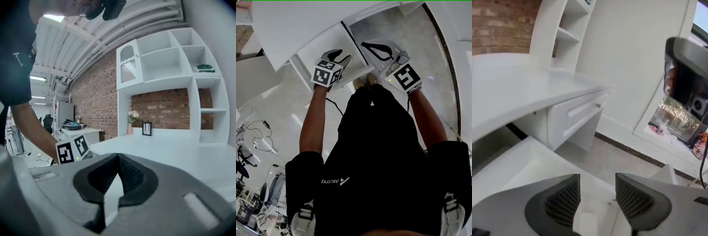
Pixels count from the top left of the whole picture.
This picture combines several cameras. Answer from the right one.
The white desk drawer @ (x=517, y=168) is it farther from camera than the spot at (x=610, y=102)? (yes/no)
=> No.
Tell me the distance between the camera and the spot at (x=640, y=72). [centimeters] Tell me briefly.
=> Close to 80.8 centimetres.
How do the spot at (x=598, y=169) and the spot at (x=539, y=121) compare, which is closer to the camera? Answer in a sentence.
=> The spot at (x=539, y=121) sits closer.
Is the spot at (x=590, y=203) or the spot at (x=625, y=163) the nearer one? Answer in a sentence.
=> The closer one is the spot at (x=590, y=203).
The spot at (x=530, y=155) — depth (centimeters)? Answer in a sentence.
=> The camera is 22.1 centimetres from the spot at (x=530, y=155).
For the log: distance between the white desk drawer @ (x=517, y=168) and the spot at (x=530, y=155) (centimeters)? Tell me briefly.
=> Roughly 5.1 centimetres.
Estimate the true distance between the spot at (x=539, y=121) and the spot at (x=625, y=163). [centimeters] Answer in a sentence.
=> My estimate is 101.3 centimetres.
